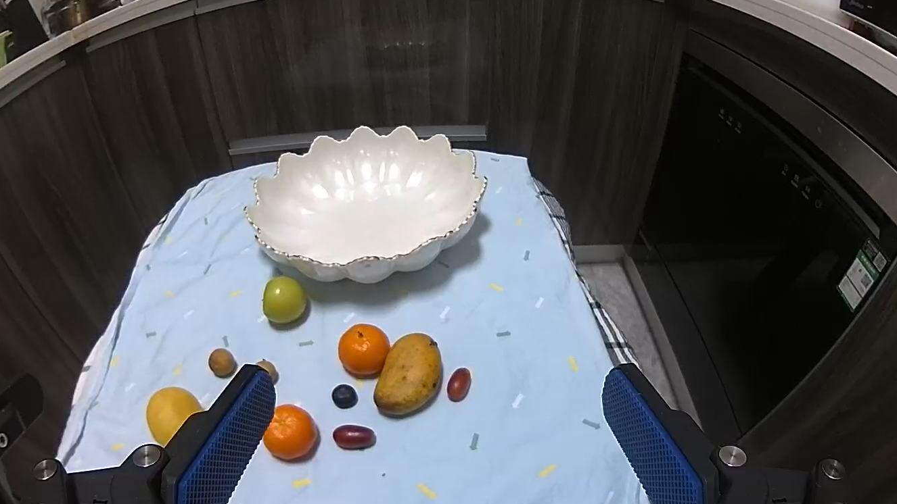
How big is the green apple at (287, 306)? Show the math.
Physical size ≈ 5.0 cm
Edges: (270, 279), (297, 322)
Size in pixels = √((297 - 270)² + (322 - 279)²) = 51 px
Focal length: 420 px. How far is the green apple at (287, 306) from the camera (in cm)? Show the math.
Depth = focal length · physical size / size in pixels = 420 · 5.0 / 51 = 41.2 cm
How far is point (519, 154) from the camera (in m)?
0.888
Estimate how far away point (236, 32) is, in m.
0.681
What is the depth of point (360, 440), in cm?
30.0
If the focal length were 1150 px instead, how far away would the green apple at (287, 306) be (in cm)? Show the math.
Depth = focal length · physical size / size in pixels = 1150 · 5.0 / 51 = 112.7 cm
